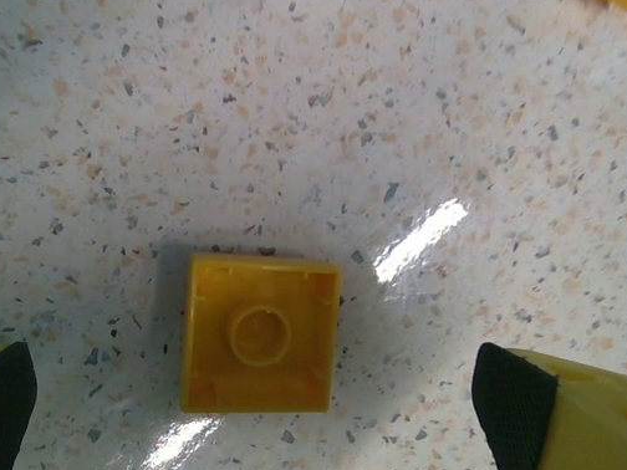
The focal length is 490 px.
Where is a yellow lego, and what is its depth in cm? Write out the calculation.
Pixel: (260, 343)
Edges: (256, 411), (266, 258)
Size in the image = sqrt((266 - 256)^2 + (411 - 258)^2) = 153 px
True size ≈ 3.3 cm
Distance from the camera = focal length * true size / size in the image = 490 * 3.3 / 153 = 10.6 cm
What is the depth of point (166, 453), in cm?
11.2
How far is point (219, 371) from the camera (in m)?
0.106
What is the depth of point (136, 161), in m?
0.107
